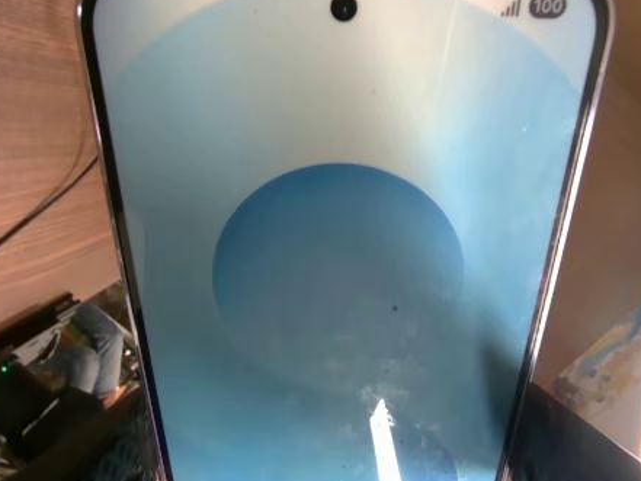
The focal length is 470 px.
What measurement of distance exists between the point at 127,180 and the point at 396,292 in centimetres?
4.7

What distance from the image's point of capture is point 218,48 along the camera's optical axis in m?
0.07

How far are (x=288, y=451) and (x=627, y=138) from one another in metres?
0.91

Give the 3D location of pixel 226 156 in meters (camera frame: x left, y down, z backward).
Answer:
(0.014, -0.013, -0.072)

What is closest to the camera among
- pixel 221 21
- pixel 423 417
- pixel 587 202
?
pixel 221 21

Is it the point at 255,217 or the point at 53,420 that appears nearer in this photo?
the point at 255,217

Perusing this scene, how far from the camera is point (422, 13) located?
0.210 feet

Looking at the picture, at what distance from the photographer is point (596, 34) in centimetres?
6.3

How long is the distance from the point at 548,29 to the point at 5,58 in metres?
0.29

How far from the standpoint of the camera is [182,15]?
65 mm

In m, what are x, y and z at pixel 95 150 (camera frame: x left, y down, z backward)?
(0.197, -0.079, -0.414)

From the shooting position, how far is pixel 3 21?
9.46 inches

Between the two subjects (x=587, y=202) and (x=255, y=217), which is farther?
(x=587, y=202)

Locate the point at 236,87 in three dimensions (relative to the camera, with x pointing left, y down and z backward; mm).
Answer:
(12, -22, -69)

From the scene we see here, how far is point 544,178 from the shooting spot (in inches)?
2.75

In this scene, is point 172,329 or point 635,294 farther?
point 635,294

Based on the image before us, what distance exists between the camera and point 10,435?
0.47 meters

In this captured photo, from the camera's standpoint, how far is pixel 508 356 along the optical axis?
8.2 centimetres

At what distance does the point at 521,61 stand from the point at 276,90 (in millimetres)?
35

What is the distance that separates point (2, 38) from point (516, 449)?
29.7 cm

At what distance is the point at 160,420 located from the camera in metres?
0.09

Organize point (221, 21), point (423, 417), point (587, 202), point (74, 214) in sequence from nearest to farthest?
point (221, 21), point (423, 417), point (74, 214), point (587, 202)
